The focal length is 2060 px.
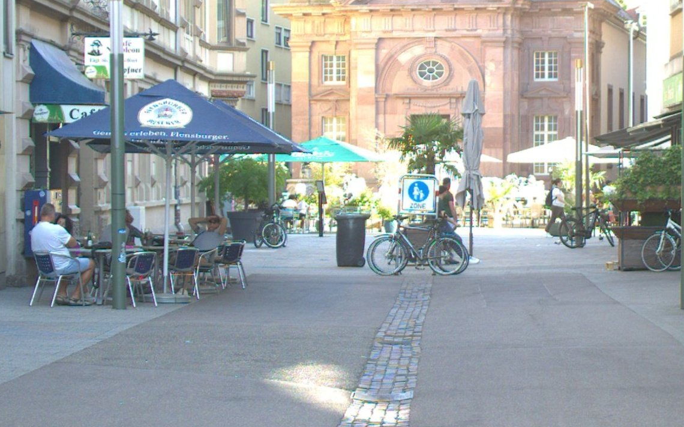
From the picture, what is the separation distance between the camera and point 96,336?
21.7 metres

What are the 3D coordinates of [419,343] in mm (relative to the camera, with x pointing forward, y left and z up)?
(21324, -804, -1349)

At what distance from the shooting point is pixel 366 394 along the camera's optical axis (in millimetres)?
17029

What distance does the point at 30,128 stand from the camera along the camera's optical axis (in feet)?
103

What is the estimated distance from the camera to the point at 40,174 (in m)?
31.6

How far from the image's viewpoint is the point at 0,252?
30128 mm

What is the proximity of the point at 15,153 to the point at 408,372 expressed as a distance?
509 inches

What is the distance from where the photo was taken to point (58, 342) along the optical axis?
20.9 metres

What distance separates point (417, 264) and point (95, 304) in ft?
36.3

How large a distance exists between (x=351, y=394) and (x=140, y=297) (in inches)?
403

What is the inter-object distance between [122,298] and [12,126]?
4012 millimetres

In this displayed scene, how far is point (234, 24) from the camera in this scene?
57.6 m

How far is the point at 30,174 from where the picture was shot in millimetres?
31378

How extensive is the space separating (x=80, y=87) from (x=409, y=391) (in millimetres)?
16139

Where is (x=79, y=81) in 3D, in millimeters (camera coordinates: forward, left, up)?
(32287, 4092, 2049)

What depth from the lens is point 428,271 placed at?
38.1 meters

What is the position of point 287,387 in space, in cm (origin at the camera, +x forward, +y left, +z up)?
(1684, 45, -141)
